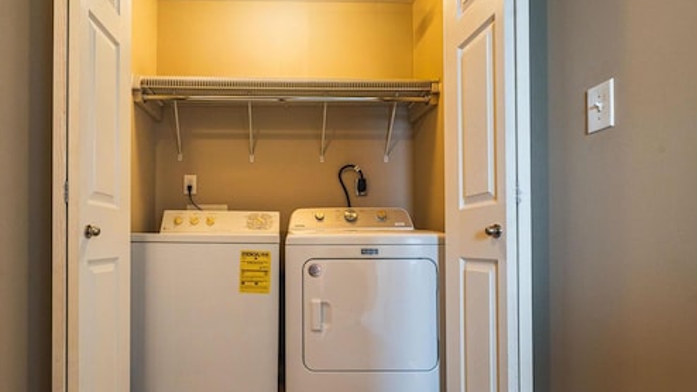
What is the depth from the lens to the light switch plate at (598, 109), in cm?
102.5
